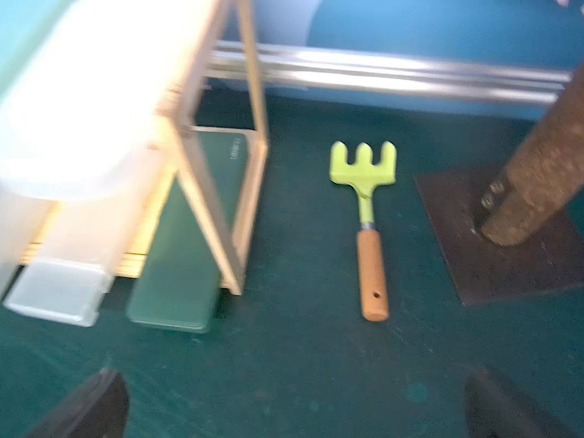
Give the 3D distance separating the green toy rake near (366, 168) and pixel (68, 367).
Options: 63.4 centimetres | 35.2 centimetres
35.2 centimetres
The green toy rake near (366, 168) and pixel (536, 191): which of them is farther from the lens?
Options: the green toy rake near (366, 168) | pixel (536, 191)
the green toy rake near (366, 168)
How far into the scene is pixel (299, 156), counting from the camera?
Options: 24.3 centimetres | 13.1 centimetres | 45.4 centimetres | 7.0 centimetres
45.4 centimetres
